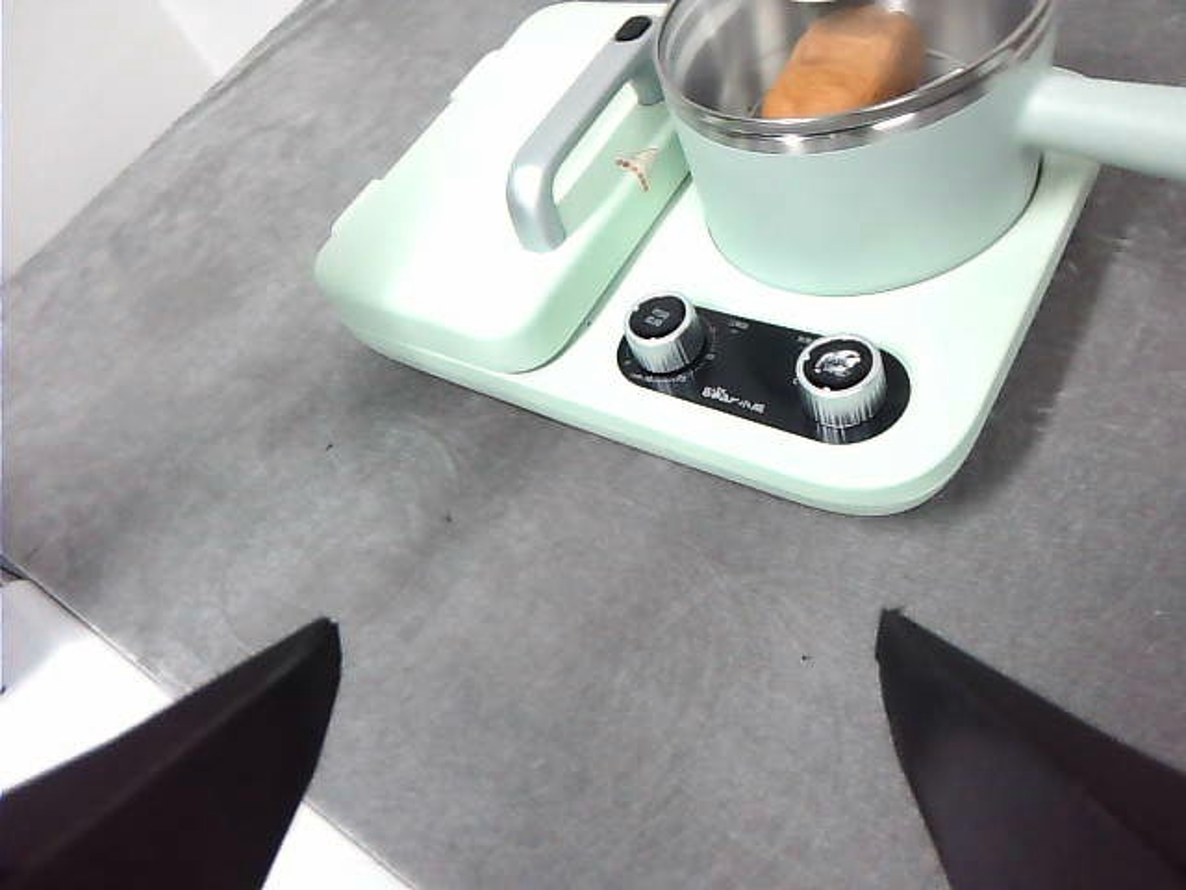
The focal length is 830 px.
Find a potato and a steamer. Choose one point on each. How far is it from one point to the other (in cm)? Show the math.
Potato: pixel (844, 62), depth ≈ 33.0 cm
Steamer: pixel (853, 206), depth ≈ 33.2 cm
Offset across the image ≈ 5.6 cm
Depth offset = 33.2 - 33.0 = 0.2 cm
Straight-line distance = √(offset across the image² + depth offset²) = √(5.6² + 0.2²) = 5.6 cm
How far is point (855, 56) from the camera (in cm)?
33.0
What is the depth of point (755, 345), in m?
0.373
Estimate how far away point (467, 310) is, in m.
0.402
